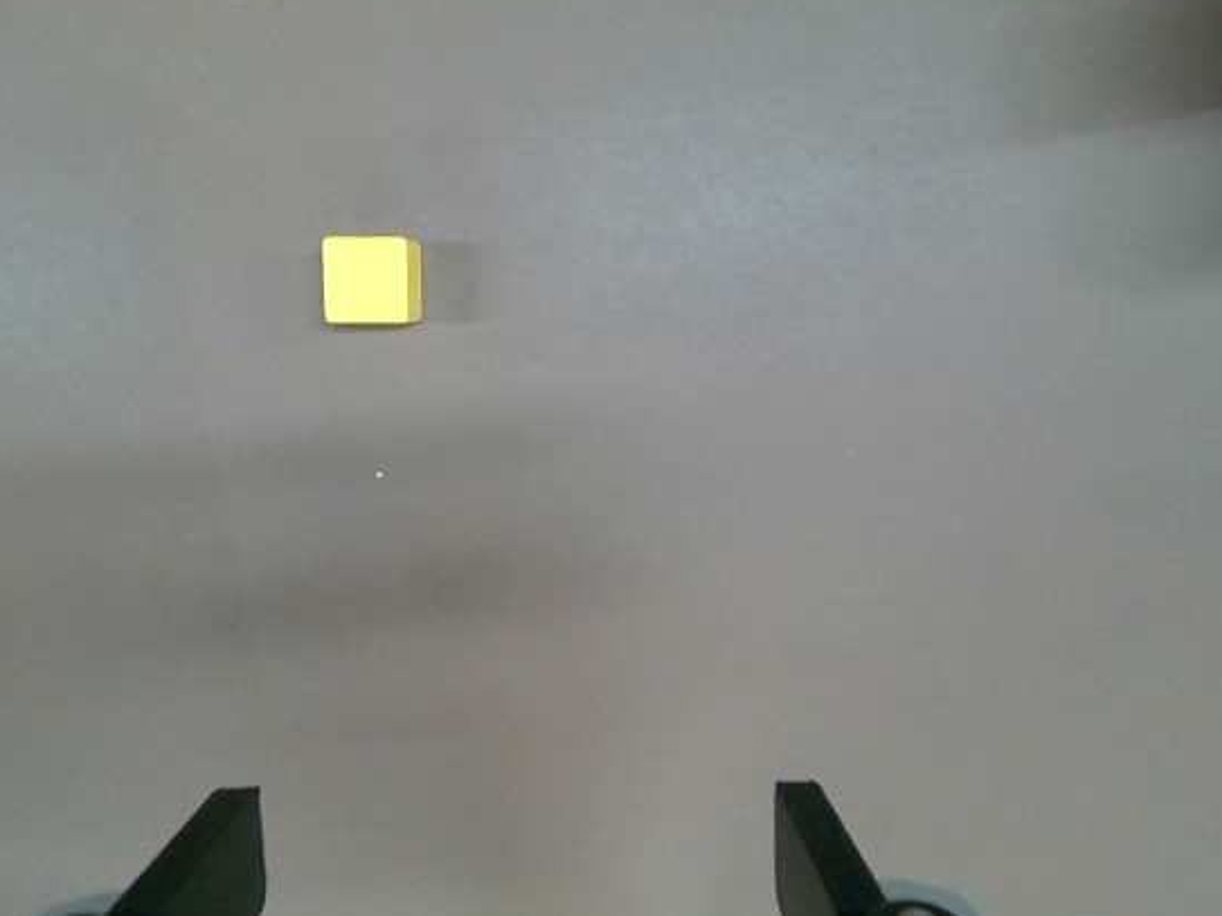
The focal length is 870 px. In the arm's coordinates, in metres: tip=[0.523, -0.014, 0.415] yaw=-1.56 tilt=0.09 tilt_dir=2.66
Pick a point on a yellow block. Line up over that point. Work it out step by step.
Yellow block: pixel (370, 271)
Spot straight below the gripper: (580, 450)
Gap right in the picture ≈ -0.120 m
Gap up in the picture ≈ 0.115 m
Picture right, in the arm's axes = (cos(yaw), sin(yaw)) = (cos(-1.56), sin(-1.56)) = (0.011, -1.000)
Picture up, in the arm's axes = (-sin(yaw), cos(yaw)) = (1.000, 0.011)
Move = gap right · picture right + gap up · picture up = -0.120 · (0.011, -1.000) + 0.115 · (1.000, 0.011) = (0.114, 0.121) m
Goal = tip + move = (0.523, -0.014) + (0.114, 0.121) = (0.637, 0.107) m
Length of the move = √(0.114² + 0.121²) = 0.166 m
Already lined up (within 0.02 m)? 0.166 ≥ 0.02, so no
